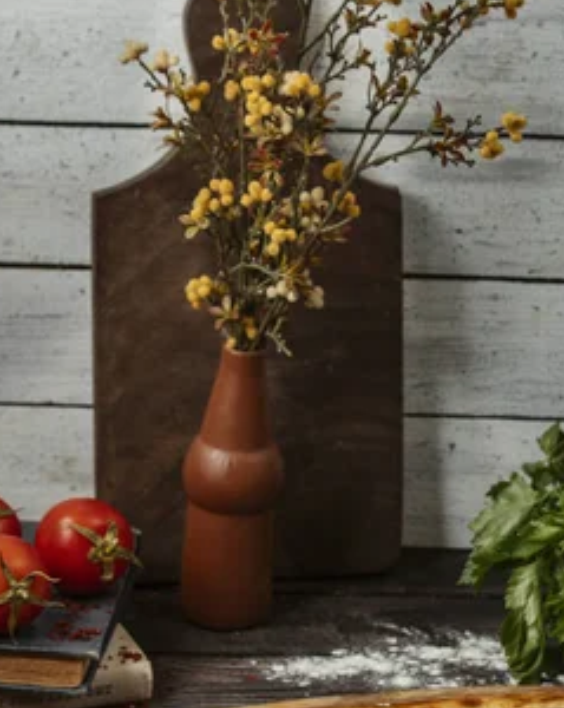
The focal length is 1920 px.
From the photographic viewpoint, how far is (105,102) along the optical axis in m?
2.68

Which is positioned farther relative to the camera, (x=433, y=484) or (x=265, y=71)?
(x=433, y=484)

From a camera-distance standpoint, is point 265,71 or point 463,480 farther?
point 463,480

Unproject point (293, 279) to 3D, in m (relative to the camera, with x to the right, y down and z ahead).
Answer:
(0.01, -0.09, 2.29)

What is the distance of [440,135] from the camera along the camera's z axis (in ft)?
8.36

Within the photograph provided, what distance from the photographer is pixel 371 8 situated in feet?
7.99

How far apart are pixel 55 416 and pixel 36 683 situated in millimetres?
634

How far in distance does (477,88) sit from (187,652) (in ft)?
2.87

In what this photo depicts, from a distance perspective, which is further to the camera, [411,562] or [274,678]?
[411,562]

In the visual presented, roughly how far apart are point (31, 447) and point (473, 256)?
70 centimetres

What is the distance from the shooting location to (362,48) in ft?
8.59

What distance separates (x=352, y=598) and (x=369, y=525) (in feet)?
0.41

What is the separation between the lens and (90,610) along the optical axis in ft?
7.68

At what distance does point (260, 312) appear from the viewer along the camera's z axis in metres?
2.45

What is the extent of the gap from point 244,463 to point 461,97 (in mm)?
619

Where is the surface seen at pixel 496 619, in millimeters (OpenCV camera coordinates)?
(292, 360, 2587)

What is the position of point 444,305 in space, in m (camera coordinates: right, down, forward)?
(0.23, -0.07, 2.75)

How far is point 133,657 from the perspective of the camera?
2.30 m

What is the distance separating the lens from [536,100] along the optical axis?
268 cm

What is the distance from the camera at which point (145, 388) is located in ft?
8.81

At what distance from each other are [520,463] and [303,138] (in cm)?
70
